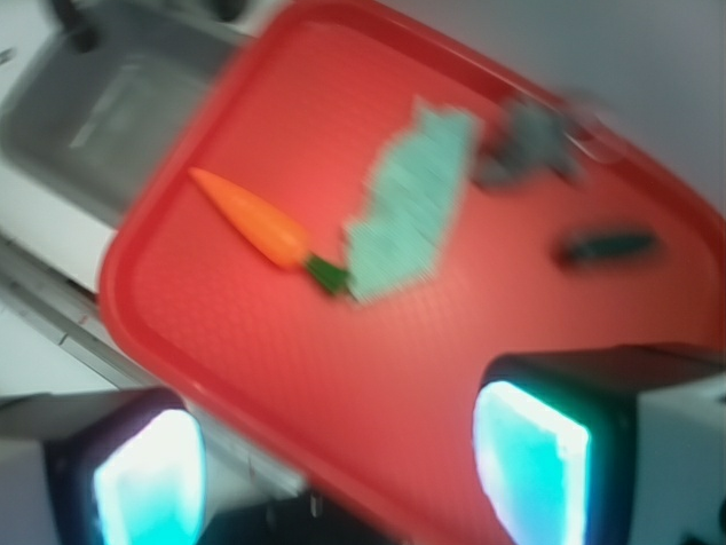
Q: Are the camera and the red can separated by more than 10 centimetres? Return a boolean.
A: red can not found
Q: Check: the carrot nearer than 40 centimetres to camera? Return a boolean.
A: true
